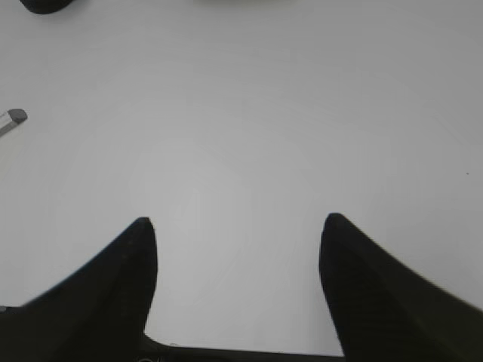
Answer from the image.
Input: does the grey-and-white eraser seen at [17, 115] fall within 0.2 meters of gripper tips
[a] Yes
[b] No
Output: [b]
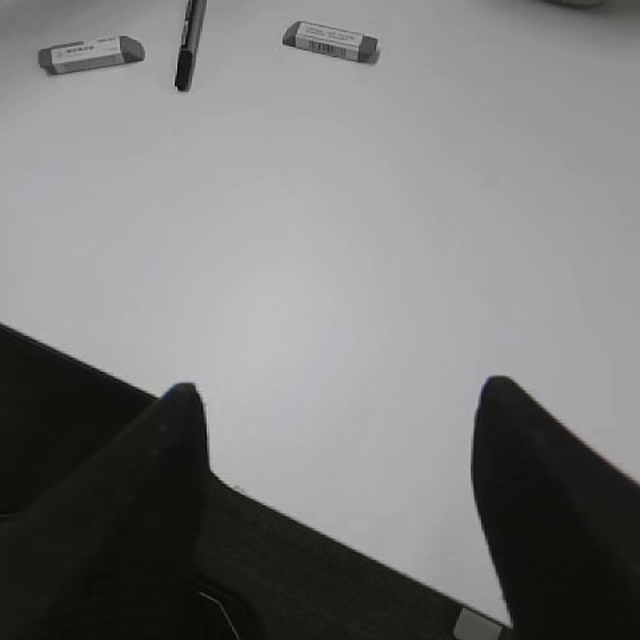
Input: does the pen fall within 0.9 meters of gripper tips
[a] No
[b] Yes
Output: [b]
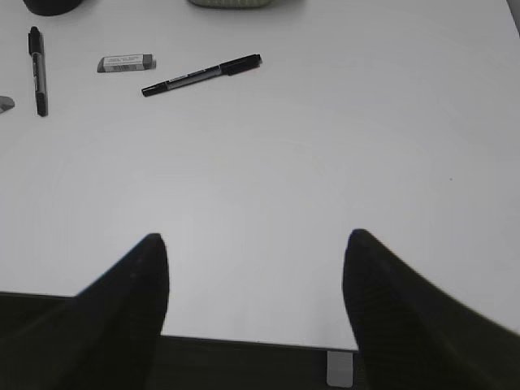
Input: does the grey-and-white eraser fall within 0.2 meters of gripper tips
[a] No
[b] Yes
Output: [a]
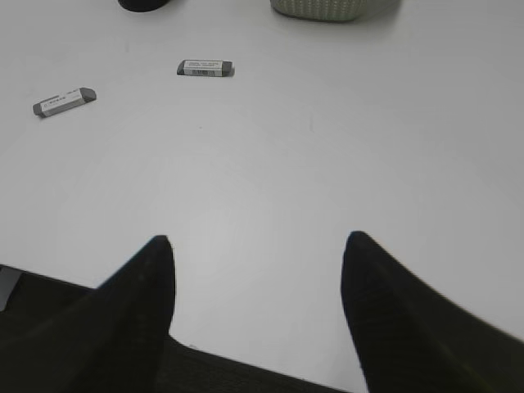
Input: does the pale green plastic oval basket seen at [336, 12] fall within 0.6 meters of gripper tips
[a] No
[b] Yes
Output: [b]
